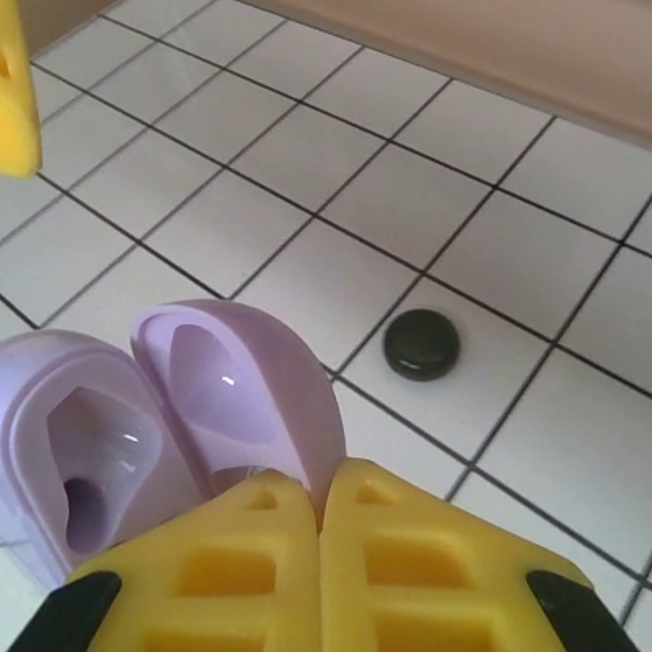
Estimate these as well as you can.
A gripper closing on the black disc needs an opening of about 4.8 centimetres.
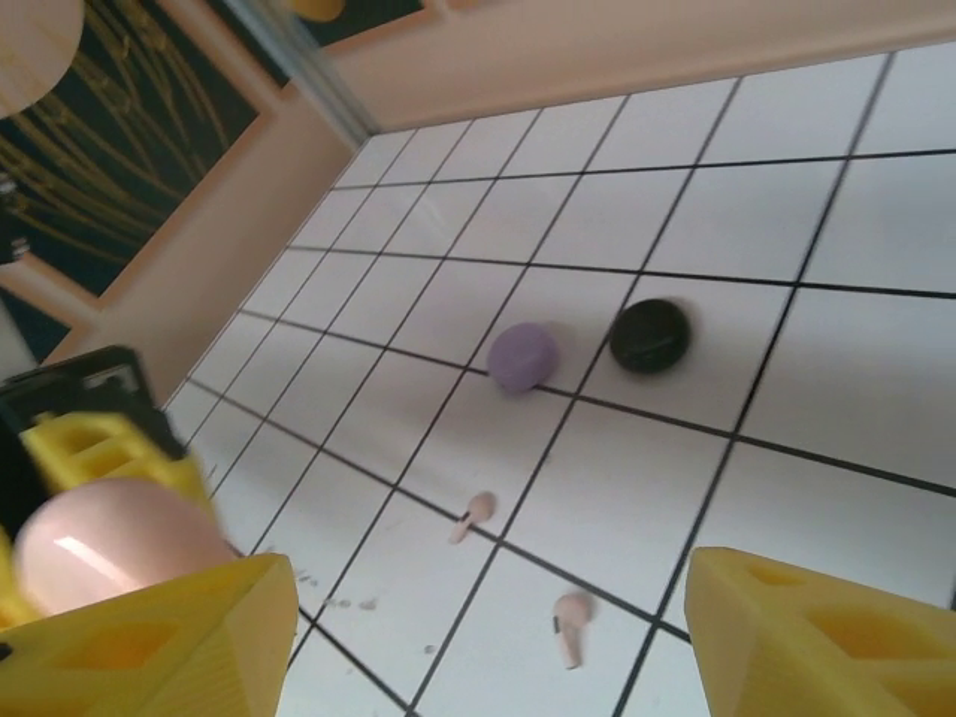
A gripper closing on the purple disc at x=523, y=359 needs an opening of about 5.0 centimetres.
